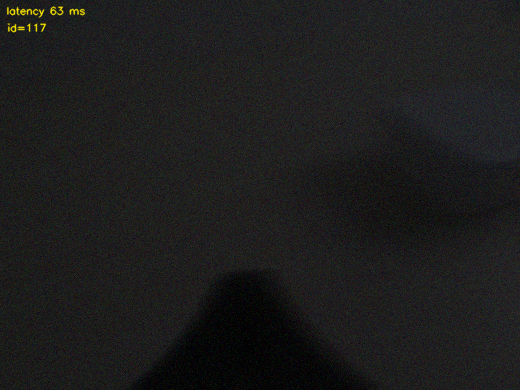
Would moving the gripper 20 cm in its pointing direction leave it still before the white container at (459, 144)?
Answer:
Yes.
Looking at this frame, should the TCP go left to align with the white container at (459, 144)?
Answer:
No.
